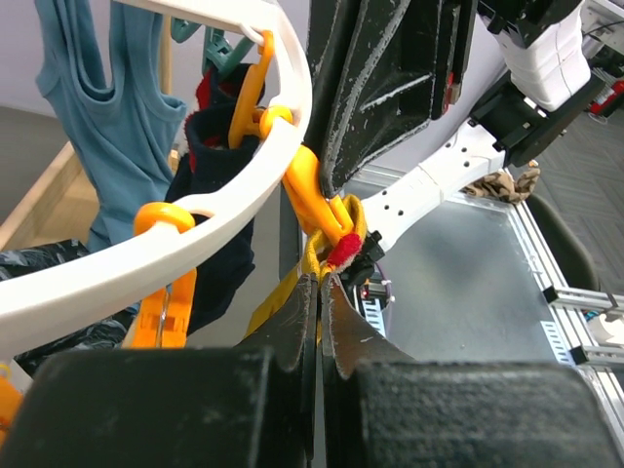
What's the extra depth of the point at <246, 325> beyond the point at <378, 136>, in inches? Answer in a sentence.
It's 13.8 inches deeper.
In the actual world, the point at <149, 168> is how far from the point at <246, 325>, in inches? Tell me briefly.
roughly 9.7 inches
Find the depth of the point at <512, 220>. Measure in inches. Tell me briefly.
Maybe 35.5 inches.
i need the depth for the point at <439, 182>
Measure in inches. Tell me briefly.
Close to 18.9 inches.
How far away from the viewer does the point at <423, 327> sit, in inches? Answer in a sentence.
It's 24.8 inches away.
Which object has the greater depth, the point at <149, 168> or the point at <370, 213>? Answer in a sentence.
The point at <370, 213> is deeper.
